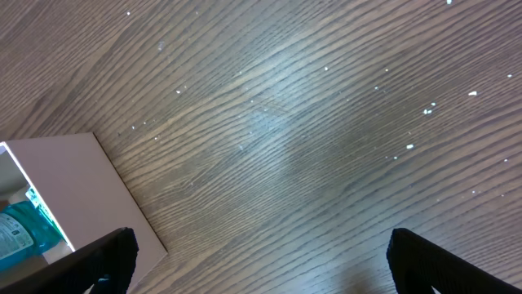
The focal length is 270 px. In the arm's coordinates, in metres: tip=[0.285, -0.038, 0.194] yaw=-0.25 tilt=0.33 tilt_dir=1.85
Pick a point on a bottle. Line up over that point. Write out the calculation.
Bottle: pixel (29, 236)
Spot straight below the gripper: (291, 152)
Offset right in the picture ≈ -0.322 m
Offset up in the picture ≈ -0.114 m
Picture right, in the arm's axes = (cos(yaw), sin(yaw)) = (cos(-0.25), sin(-0.25)) = (0.969, -0.247)
Picture up, in the arm's axes = (-sin(yaw), cos(yaw)) = (0.247, 0.969)
Move = offset right * picture right + offset up * picture up = -0.322 * (0.969, -0.247) + (-0.114) * (0.247, 0.969) = (-0.340, -0.031) m
Target = tip + move = (0.285, -0.038) + (-0.340, -0.031) = (-0.055, -0.069) m
Distance to move = sqrt((-0.340)^2 + (-0.031)^2) = 0.341 m
Lined up to begin with (within 0.02 m)? 0.341 >= 0.02, so no
